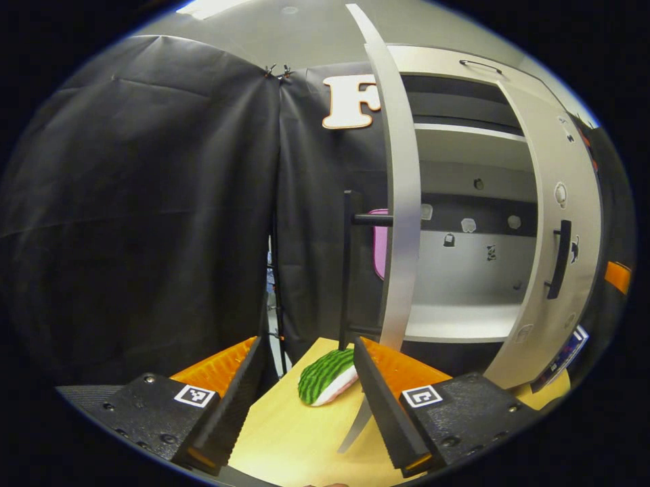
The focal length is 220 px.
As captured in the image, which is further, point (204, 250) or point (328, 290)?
point (328, 290)

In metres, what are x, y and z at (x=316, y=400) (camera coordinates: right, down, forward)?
(-0.013, 0.459, 0.421)

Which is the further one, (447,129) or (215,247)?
(215,247)

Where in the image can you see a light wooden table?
(291,433)

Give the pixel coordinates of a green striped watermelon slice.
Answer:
(324, 376)

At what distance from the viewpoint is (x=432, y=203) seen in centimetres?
54.8

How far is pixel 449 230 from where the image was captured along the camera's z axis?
0.54m

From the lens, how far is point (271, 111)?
624 mm

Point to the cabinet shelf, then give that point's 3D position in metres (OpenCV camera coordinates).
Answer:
(464, 324), at (0.297, 0.191, 0.360)

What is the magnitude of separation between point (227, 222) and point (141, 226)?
0.23 meters

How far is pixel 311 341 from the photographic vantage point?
0.81 metres

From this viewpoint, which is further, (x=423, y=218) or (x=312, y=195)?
(x=312, y=195)

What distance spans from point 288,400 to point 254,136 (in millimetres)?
899

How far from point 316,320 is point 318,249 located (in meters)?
0.33

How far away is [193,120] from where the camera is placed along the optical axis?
39.3 cm

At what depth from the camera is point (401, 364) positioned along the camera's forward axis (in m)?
0.10

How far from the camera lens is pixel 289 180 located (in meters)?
0.69

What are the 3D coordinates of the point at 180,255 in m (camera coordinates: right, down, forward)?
(-0.332, 0.030, 0.419)

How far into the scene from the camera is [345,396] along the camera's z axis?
47.5cm

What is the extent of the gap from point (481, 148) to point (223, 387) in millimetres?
577
